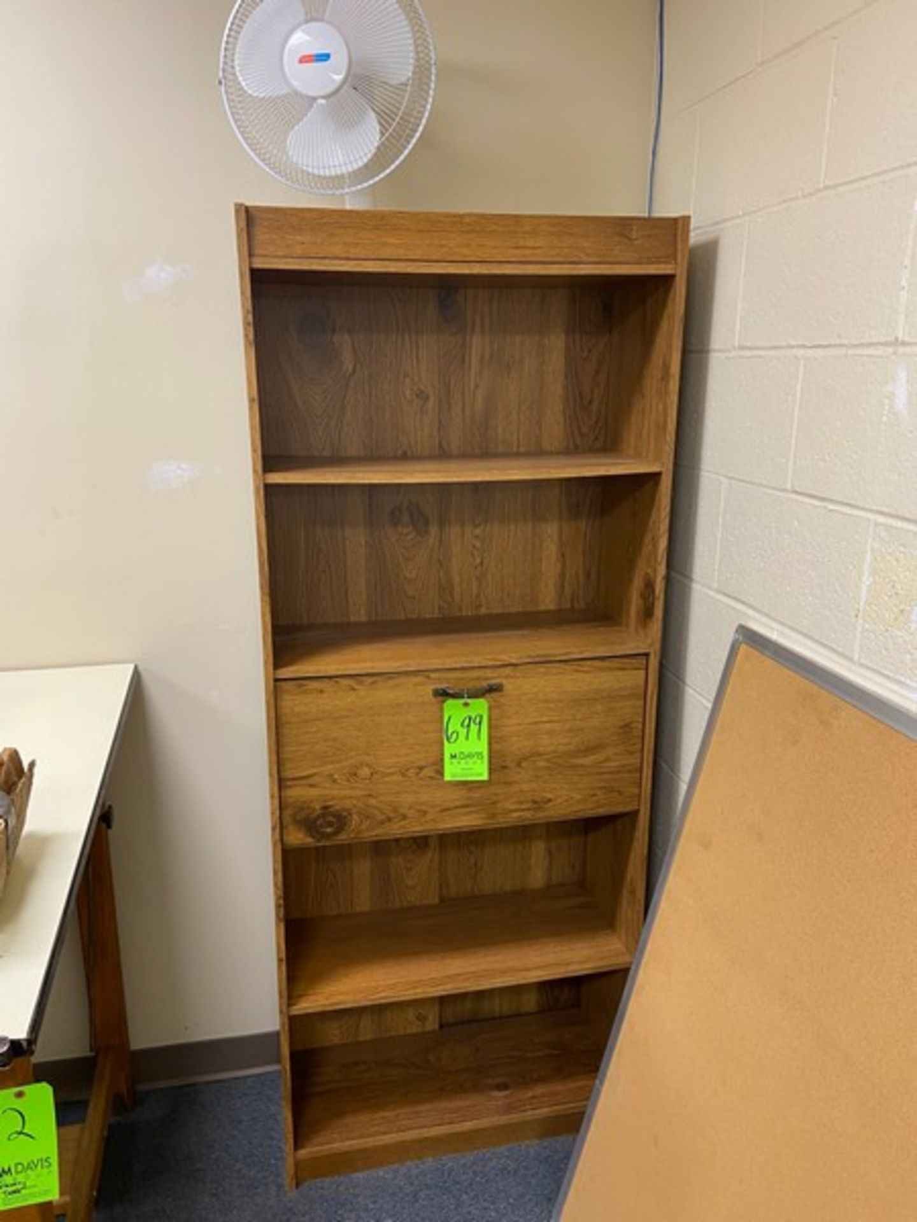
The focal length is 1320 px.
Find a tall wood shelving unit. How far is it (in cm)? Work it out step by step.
Position in the image: (458, 580)
Opposite edges: (443, 1151), (472, 220)
Apparent span = sqrt((472 - 443)**2 + (1151 - 220)**2) = 931 px
Real span ~ 186.1 cm
Depth = focal length * real span / apparent span = 1320 * 186.1 / 931 = 263.9 cm
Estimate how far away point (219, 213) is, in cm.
250.6
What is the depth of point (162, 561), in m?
2.65
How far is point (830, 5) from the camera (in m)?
2.05
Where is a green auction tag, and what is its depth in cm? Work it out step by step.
Position in the image: (466, 741)
Opposite edges: (465, 701), (466, 779)
Apparent span = sqrt((466 - 465)**2 + (779 - 701)**2) = 78 px
Real span ~ 15.0 cm
Depth = focal length * real span / apparent span = 1320 * 15.0 / 78 = 253.8 cm
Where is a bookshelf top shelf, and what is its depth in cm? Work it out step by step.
Position in the image: (455, 470)
Opposite edges: (264, 470), (660, 466)
Apparent span = sqrt((660 - 264)**2 + (470 - 466)**2) = 396 px
Real span ~ 72.8 cm
Depth = focal length * real span / apparent span = 1320 * 72.8 / 396 = 242.7 cm
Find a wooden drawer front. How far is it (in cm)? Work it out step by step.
Position in the image: (401, 749)
Opposite edges: (280, 767), (640, 731)
Apparent span = sqrt((640 - 280)**2 + (767 - 731)**2) = 362 px
Real span ~ 68.8 cm
Depth = focal length * real span / apparent span = 1320 * 68.8 / 362 = 250.9 cm
